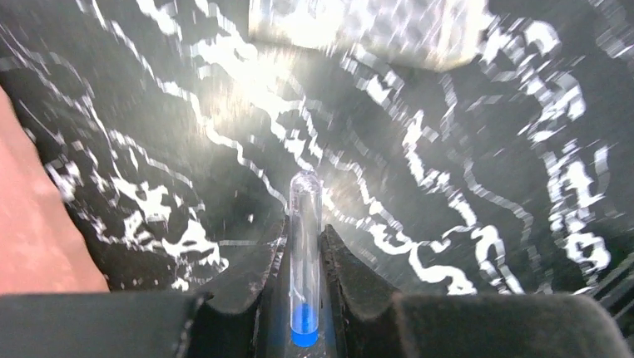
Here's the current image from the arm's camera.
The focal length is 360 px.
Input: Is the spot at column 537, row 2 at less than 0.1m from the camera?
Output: No.
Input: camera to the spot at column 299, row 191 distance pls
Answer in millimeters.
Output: Around 129mm.
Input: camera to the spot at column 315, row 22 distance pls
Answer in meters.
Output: Around 0.209m.
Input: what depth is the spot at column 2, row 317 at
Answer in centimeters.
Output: Around 3.2cm.
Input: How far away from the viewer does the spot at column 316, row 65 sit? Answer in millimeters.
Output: Around 231mm.
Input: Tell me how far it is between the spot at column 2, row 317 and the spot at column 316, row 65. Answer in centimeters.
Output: Around 21.9cm.
